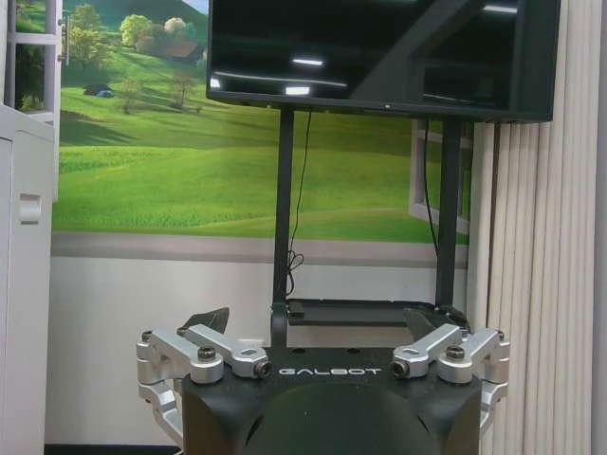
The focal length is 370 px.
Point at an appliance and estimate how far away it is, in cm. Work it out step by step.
Location: (472, 59)
Edge pixels: (208, 60), (555, 60)
Size in the image = 555 - 208 = 347 px
Real size ≈ 94.8 cm
Depth = focal length * real size / size in the image = 370 * 94.8 / 347 = 101.1 cm
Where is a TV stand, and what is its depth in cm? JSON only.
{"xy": [289, 312], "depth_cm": 102.4}
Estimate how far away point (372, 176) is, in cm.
124.5
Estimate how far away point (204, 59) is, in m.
1.21
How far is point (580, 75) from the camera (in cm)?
112.0
